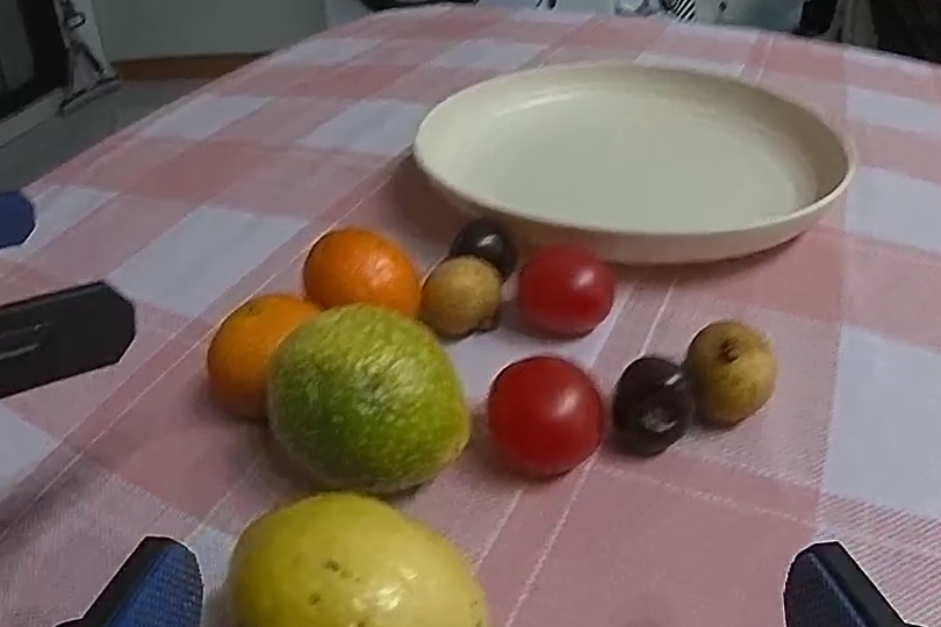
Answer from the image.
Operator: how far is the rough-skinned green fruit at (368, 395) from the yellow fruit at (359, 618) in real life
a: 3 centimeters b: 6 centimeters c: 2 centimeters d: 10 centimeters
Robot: b
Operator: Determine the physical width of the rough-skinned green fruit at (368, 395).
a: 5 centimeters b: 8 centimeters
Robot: a
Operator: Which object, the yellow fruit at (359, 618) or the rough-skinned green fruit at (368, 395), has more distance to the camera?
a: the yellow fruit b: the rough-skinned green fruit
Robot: b
